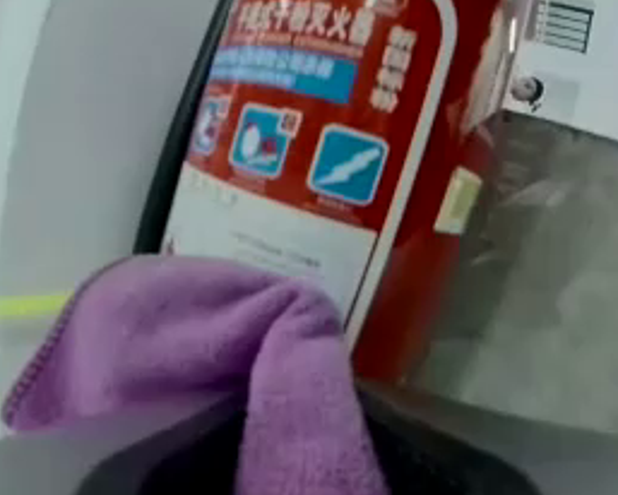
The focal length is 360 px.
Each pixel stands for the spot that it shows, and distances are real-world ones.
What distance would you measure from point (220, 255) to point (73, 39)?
0.394 feet

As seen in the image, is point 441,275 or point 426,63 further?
point 441,275

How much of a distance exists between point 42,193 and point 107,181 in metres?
0.033

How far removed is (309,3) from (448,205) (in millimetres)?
77

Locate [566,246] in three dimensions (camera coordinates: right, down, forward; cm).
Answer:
(13.4, 0.2, 16.8)

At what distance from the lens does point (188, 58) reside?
17.6cm

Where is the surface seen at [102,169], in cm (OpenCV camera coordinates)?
(-10.4, -3.7, 16.4)

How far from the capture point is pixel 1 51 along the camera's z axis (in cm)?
14.4

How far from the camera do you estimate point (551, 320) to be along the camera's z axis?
175 mm

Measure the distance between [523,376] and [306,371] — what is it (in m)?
0.153

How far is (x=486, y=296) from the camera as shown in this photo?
0.632 feet

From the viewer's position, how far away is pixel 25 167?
13.4cm

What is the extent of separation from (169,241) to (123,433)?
0.240 feet

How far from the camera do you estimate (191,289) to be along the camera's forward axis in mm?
108

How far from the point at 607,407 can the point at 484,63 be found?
0.186m

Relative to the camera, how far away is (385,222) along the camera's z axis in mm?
105

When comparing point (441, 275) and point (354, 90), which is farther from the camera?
point (441, 275)

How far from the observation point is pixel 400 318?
12.1 centimetres

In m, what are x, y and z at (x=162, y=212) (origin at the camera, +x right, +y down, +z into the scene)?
(-0.078, -0.017, 0.184)

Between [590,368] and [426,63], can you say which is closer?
[426,63]

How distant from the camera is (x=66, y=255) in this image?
0.544ft

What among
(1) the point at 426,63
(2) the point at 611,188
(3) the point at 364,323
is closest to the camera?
(1) the point at 426,63

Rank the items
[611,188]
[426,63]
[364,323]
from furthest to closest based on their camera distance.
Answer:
[611,188] → [364,323] → [426,63]
